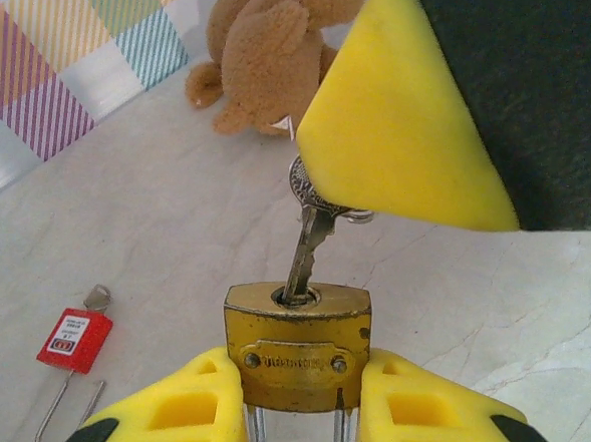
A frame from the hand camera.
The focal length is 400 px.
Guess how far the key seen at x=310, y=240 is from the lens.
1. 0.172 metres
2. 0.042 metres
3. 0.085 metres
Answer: 3. 0.085 metres
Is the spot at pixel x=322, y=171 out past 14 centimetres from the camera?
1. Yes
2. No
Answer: 2. No
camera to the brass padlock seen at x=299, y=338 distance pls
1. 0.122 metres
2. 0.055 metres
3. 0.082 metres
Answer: 3. 0.082 metres
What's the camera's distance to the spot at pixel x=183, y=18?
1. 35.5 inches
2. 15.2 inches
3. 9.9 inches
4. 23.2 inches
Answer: 4. 23.2 inches
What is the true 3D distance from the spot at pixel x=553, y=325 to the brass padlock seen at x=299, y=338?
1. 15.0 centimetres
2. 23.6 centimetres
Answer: 2. 23.6 centimetres
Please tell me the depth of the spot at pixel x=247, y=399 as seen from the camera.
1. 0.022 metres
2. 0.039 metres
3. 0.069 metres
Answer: 3. 0.069 metres
